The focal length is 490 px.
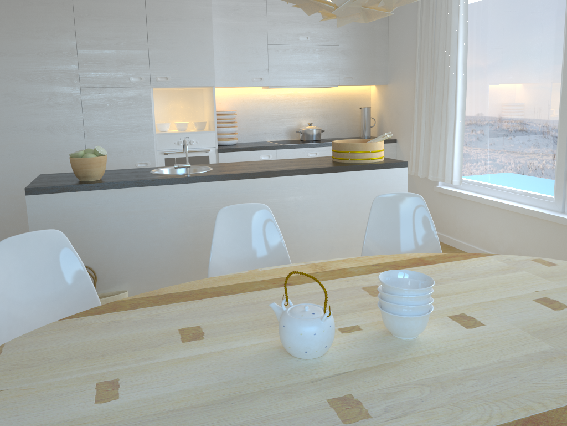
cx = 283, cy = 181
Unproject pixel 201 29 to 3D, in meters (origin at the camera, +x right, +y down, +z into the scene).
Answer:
(-0.77, -1.42, 4.58)

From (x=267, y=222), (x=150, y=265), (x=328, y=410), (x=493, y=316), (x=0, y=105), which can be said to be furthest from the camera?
(x=0, y=105)

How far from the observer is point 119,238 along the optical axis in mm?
2852

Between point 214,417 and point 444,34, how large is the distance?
13.7ft

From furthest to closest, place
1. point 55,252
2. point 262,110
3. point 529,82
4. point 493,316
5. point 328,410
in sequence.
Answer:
1. point 262,110
2. point 529,82
3. point 55,252
4. point 493,316
5. point 328,410

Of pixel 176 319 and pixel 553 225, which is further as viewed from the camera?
pixel 553 225

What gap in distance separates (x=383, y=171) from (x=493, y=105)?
1.45 meters

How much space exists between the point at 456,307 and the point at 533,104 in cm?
277

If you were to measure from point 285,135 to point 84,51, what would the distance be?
2.29m

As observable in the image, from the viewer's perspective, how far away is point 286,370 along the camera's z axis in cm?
119

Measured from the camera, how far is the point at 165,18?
176 inches

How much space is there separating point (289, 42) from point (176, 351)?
13.9 ft

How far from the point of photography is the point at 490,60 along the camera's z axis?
4.12m

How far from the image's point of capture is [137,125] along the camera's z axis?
4513 millimetres

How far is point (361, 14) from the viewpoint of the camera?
133 centimetres

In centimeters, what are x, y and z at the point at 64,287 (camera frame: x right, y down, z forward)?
(-88, 42, 196)

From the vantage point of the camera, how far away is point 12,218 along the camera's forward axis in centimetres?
428

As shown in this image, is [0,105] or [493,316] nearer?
[493,316]

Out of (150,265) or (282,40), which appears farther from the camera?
(282,40)

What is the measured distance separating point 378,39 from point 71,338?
4.78m

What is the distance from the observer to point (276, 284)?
5.78 ft

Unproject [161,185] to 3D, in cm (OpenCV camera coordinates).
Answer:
(-72, 2, 289)

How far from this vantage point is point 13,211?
4276 millimetres
